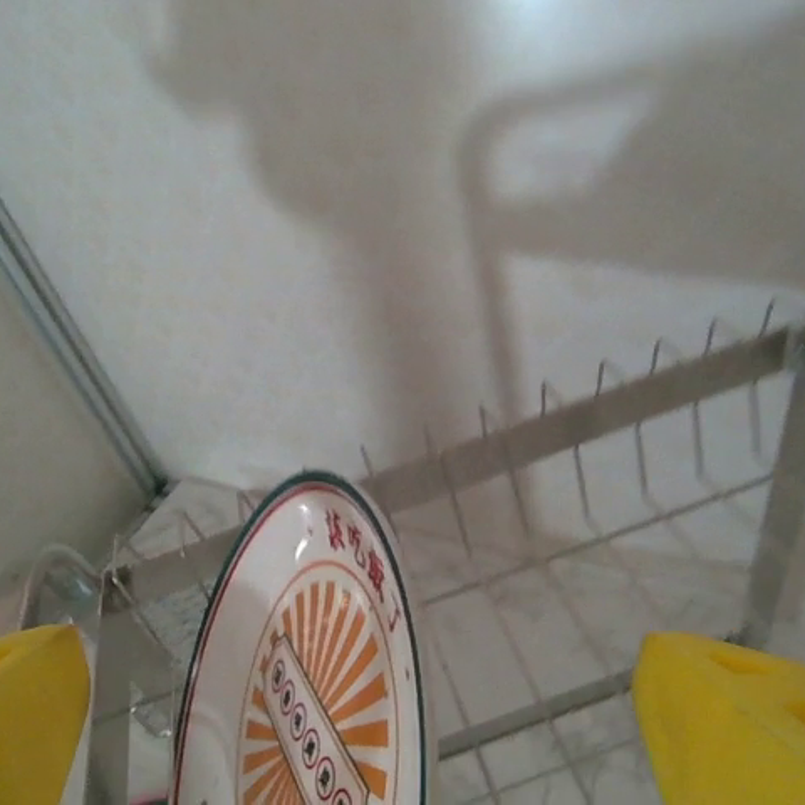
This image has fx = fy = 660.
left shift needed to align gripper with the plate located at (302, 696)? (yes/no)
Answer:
yes
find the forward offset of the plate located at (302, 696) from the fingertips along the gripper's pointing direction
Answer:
About 3.4 in along the axis.
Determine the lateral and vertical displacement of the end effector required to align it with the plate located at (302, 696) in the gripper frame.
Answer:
Move 0.8 in left and 4.1 in down.
